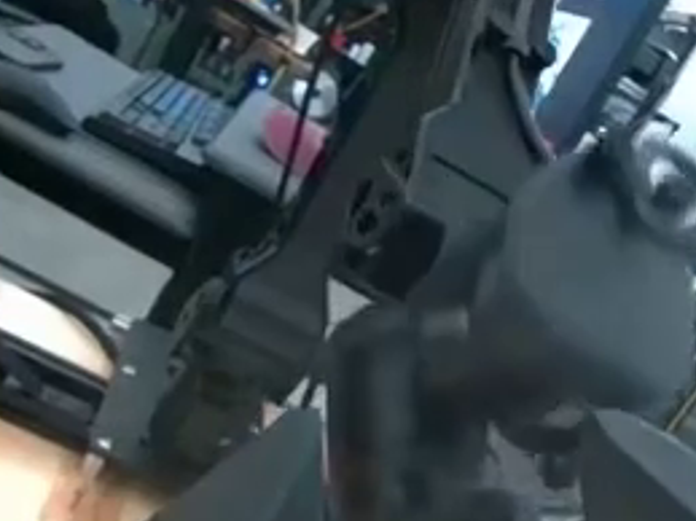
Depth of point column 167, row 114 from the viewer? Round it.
Point column 167, row 114 has a depth from the camera of 1.10m.
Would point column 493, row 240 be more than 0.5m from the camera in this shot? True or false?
False.
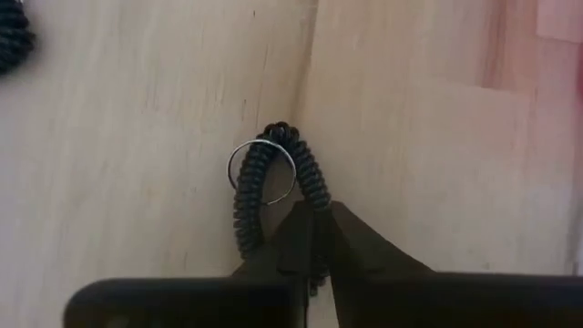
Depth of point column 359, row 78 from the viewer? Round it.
Point column 359, row 78 has a depth from the camera of 0.10m.
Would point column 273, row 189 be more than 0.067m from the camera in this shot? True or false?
True.
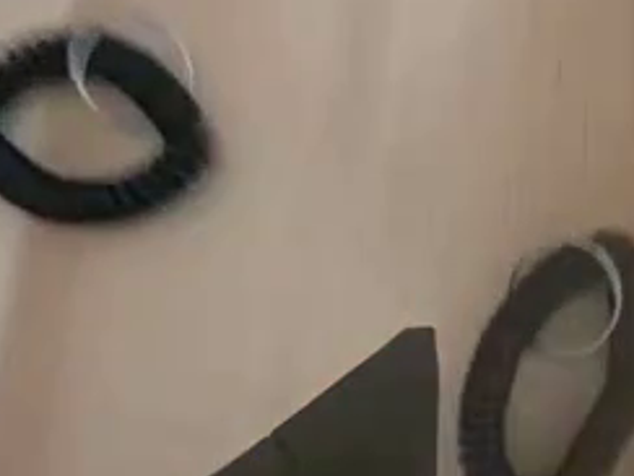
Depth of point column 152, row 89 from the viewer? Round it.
Point column 152, row 89 has a depth from the camera of 0.20m.
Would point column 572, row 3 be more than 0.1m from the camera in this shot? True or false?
True.
